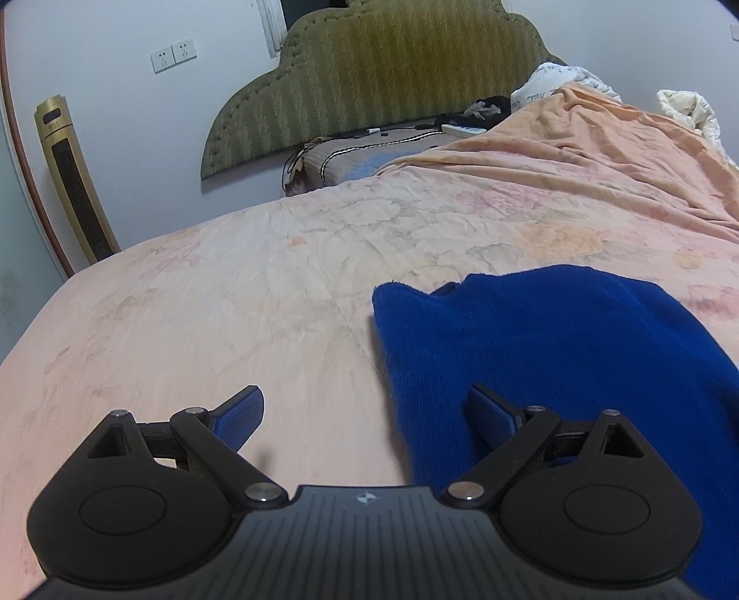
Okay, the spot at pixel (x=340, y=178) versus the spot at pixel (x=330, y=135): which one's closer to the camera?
The spot at pixel (x=340, y=178) is in front.

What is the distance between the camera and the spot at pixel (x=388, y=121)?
The spot at pixel (x=388, y=121) sits about 51.1 inches away.

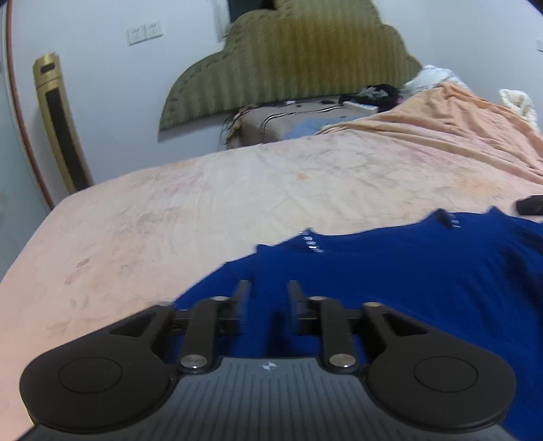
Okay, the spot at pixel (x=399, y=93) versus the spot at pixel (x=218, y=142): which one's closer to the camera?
The spot at pixel (x=399, y=93) is in front.

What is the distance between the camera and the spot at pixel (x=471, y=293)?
The spot at pixel (x=471, y=293) sits about 6.5 inches away.

